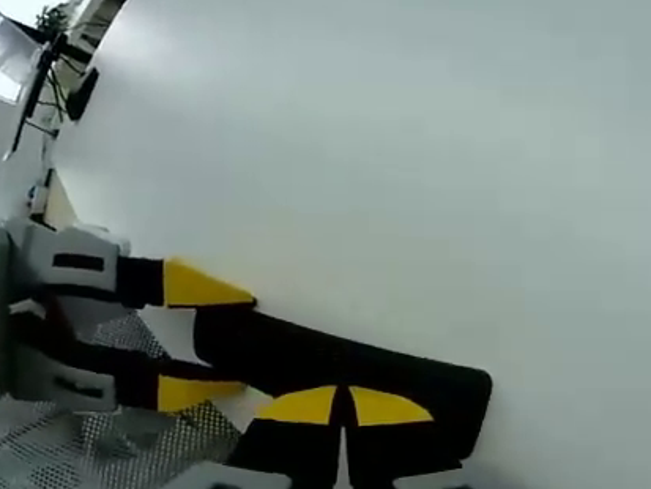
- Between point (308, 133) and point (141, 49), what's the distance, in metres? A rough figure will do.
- Approximately 0.34 metres.
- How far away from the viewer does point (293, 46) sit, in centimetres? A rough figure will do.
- Its depth is about 17 centimetres.
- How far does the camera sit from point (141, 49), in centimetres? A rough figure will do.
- Its depth is about 32 centimetres.
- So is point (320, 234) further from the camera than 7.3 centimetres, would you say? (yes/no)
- Yes
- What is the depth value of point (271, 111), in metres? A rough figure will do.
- The depth is 0.16 metres.
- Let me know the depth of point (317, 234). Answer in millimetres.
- 131 millimetres or so.
